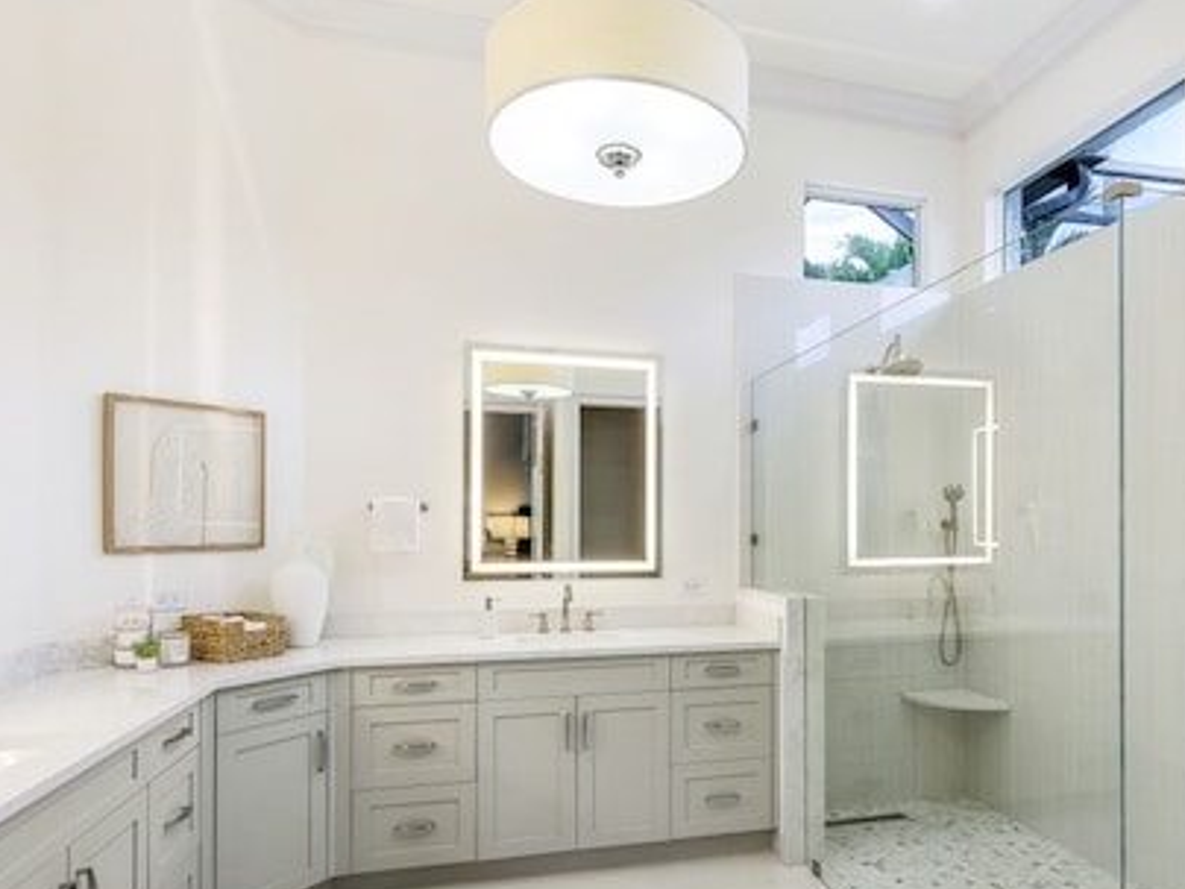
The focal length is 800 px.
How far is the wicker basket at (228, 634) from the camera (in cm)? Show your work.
Edges: (182, 630), (288, 626)
Actual span ≈ 37.5 cm
Span in pixels = √((288 - 182)² + (630 - 626)²) = 106 px
Depth = focal length × actual span / span in pixels = 800 × 37.5 / 106 = 283.0 cm
